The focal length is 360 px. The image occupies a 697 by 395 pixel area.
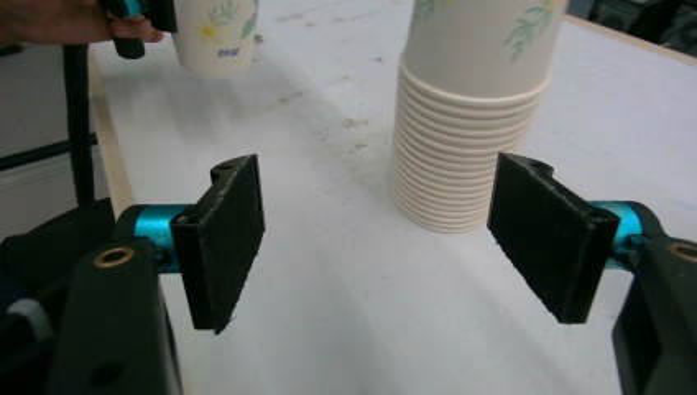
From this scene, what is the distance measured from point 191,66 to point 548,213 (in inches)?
9.44

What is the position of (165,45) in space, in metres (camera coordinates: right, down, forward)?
(-0.217, -0.180, 0.421)

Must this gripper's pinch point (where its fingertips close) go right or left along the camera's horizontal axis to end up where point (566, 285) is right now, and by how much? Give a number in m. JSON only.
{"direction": "right", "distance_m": 0.039}

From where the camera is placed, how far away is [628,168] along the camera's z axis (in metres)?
0.255

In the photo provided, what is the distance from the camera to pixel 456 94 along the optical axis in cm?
15.7

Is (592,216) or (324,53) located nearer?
(592,216)

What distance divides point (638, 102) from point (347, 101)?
0.838ft

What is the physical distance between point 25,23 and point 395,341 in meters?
0.363

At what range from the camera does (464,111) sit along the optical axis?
161 mm

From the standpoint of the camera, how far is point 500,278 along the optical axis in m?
0.199

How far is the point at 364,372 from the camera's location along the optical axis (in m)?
0.168

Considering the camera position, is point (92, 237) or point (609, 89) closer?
point (609, 89)

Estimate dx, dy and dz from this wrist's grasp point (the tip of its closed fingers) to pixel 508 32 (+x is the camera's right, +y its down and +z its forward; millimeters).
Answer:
(53, -70, 24)

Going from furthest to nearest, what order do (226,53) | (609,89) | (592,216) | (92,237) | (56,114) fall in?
1. (56,114)
2. (92,237)
3. (609,89)
4. (226,53)
5. (592,216)

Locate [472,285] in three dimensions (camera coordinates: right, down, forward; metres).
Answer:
(0.069, 0.049, 0.197)

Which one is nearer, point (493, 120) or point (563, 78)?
point (493, 120)

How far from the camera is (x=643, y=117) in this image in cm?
29.6

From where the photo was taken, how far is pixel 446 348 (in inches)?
6.86

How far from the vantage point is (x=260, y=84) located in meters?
0.350

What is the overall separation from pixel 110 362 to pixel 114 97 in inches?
14.75

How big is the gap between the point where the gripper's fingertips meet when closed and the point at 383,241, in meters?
0.109

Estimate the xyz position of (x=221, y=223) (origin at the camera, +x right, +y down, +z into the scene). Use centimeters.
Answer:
(-2.7, 0.6, 7.6)

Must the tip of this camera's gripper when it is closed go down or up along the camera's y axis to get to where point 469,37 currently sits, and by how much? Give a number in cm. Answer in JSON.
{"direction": "up", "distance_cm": 6.9}

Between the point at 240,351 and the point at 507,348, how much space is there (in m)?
0.131

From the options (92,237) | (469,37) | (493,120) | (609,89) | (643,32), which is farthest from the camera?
(643,32)

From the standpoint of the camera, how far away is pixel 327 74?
1.178 feet

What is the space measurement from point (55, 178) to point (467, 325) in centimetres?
153.7
